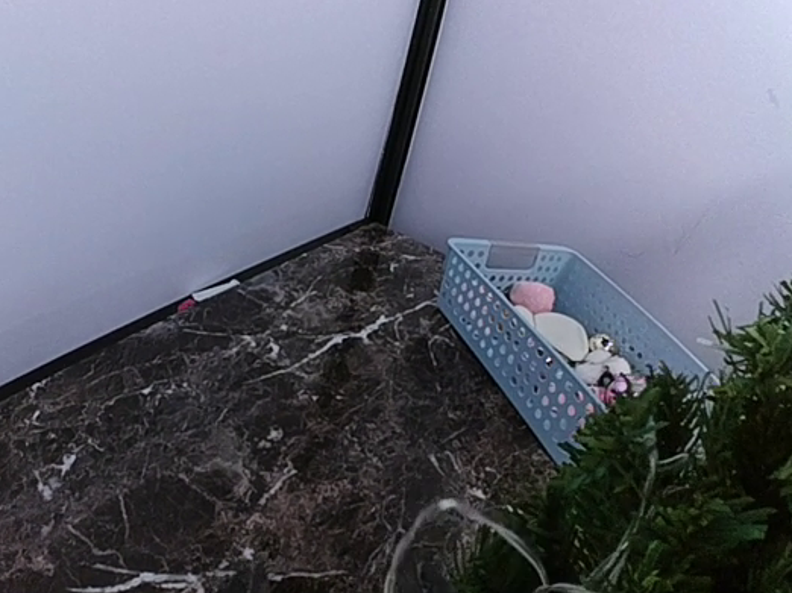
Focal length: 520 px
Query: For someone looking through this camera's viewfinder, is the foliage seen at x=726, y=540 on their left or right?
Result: right
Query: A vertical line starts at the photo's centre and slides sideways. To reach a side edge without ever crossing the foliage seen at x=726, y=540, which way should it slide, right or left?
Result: left
